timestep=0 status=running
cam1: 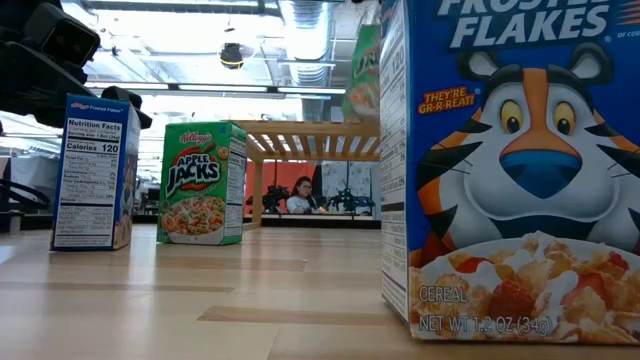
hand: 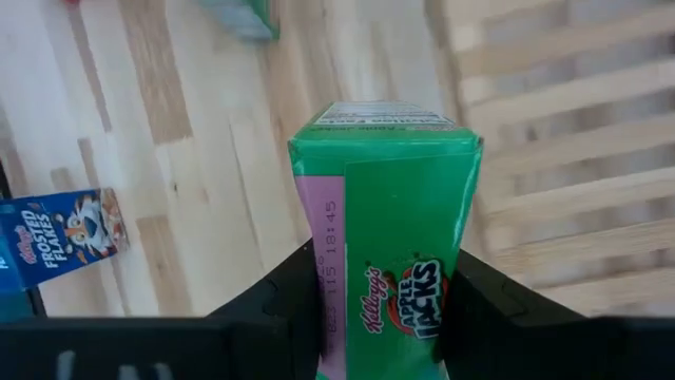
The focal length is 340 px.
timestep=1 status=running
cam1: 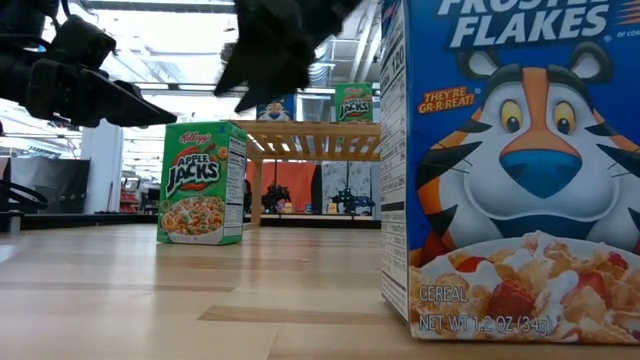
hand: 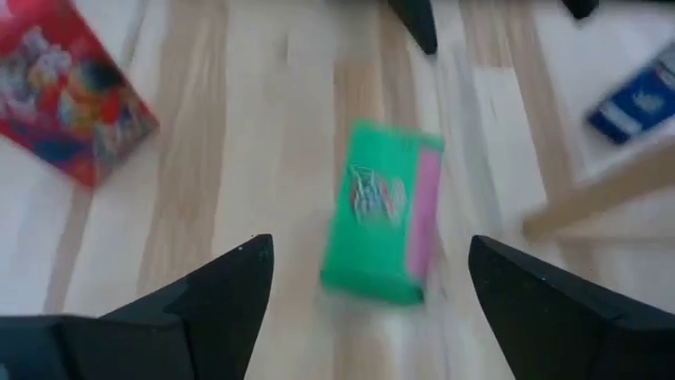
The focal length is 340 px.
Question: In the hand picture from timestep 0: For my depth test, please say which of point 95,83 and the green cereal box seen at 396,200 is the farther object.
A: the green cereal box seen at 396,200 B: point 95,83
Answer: B

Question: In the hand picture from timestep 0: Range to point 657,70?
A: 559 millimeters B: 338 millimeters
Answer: B

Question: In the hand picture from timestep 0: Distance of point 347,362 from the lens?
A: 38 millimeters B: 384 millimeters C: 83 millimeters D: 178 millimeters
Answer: C

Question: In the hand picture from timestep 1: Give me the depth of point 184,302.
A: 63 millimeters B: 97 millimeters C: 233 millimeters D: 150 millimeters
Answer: A

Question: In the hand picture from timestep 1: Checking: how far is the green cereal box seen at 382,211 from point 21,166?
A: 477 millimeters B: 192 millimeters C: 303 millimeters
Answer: C

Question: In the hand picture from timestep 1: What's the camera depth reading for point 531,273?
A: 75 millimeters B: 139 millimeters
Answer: A

